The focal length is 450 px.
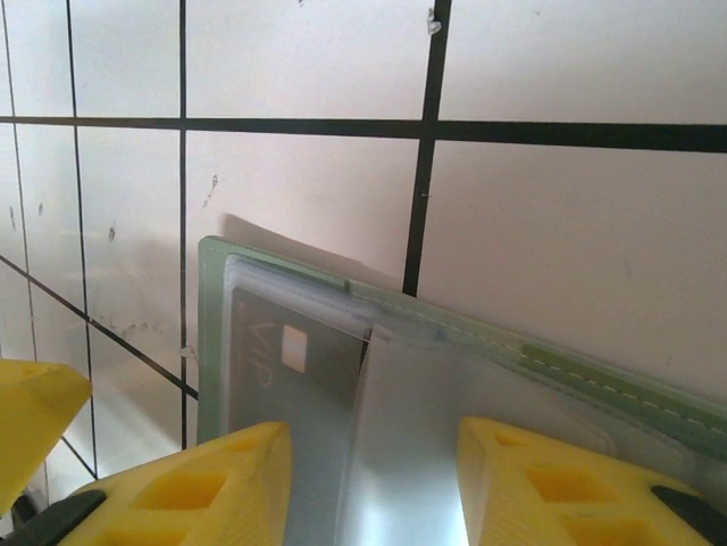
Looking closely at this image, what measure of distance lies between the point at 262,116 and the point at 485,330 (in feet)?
0.283

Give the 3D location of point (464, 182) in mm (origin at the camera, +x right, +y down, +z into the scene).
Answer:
(21, -19, 91)

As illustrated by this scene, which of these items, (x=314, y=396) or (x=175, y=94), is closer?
(x=314, y=396)

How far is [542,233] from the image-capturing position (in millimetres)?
83

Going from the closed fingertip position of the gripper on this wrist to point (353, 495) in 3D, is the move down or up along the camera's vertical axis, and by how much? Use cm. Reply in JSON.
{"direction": "down", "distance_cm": 2.0}

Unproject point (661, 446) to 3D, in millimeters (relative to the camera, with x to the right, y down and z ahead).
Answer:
(49, 28, 73)

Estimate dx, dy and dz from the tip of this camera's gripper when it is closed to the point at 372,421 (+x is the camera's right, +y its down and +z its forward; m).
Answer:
(0.000, 0.000, 0.014)

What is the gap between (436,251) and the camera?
9.8 centimetres

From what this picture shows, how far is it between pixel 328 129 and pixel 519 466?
0.086m

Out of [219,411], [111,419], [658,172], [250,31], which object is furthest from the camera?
[111,419]

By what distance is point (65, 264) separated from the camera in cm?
25.0

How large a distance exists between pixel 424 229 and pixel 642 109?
0.045 meters

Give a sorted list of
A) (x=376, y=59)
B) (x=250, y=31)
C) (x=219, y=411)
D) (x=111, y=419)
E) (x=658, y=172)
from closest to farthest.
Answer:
(x=658, y=172), (x=376, y=59), (x=250, y=31), (x=219, y=411), (x=111, y=419)

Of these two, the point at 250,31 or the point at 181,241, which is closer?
the point at 250,31

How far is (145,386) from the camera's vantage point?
20.2 cm

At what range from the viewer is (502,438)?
80 millimetres

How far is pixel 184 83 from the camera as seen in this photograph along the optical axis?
0.152m

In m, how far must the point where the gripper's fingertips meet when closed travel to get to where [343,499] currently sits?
0.032

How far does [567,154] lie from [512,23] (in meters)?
0.026

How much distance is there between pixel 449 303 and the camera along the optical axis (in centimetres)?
9.7

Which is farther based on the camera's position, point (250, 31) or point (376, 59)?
point (250, 31)

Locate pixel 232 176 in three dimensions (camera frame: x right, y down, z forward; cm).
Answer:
(-4.1, -3.2, 14.1)

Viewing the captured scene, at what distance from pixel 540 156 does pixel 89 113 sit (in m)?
0.206

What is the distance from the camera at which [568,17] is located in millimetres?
75

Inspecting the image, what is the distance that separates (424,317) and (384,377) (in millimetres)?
17

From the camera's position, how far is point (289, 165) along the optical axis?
0.406ft

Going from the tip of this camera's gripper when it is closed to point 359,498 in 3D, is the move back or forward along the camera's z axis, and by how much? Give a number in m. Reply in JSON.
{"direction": "forward", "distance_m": 0.018}
